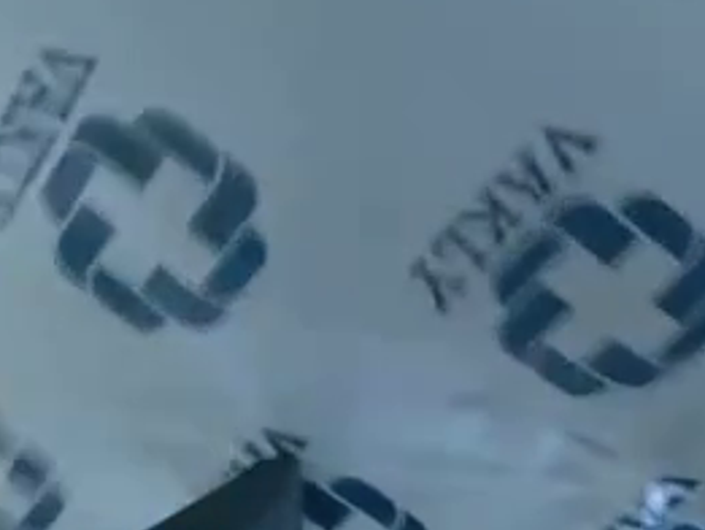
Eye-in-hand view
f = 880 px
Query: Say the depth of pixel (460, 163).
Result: 0.086 meters
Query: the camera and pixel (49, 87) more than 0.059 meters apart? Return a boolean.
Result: True
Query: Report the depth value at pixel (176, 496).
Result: 0.105 meters
